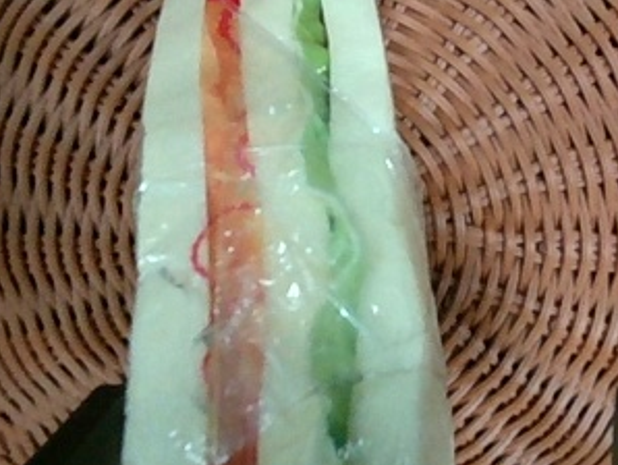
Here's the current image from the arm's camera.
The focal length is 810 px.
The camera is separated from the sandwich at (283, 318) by 14 centimeters.
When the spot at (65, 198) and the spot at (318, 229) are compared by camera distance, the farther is the spot at (65, 198).
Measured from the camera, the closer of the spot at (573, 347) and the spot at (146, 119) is the spot at (146, 119).
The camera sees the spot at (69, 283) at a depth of 23 centimeters.
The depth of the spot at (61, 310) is 23 centimeters.
